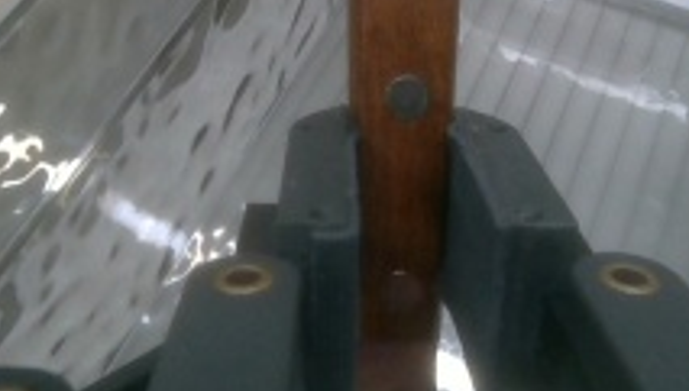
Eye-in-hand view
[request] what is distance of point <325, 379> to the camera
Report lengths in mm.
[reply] 76 mm
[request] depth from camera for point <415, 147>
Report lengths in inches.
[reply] 3.4 in
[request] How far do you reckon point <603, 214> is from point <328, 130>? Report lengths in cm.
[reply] 15.9 cm
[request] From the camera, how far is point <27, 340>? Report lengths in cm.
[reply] 16.0 cm
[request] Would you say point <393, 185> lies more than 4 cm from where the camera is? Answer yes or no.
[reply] Yes
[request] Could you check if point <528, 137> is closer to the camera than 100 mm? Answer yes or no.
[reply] No
